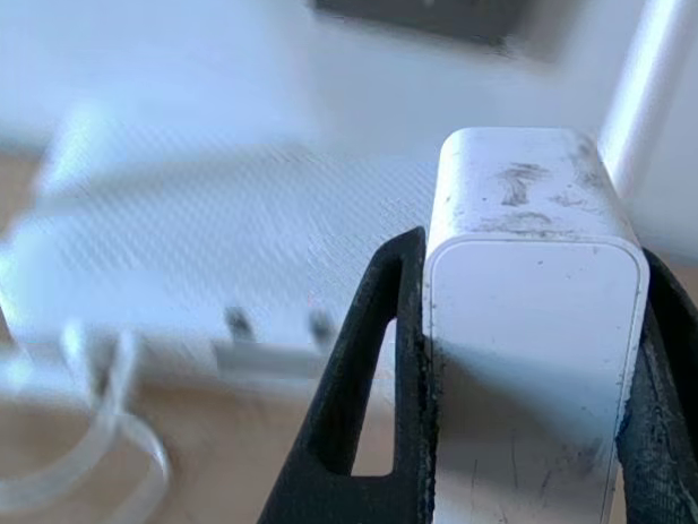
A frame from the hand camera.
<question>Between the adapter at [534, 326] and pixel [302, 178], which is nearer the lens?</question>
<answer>adapter at [534, 326]</answer>
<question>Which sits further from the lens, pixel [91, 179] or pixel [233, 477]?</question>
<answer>pixel [91, 179]</answer>
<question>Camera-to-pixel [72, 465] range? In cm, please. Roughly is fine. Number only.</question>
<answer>29</answer>
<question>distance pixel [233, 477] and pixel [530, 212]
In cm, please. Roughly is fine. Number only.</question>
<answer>22</answer>
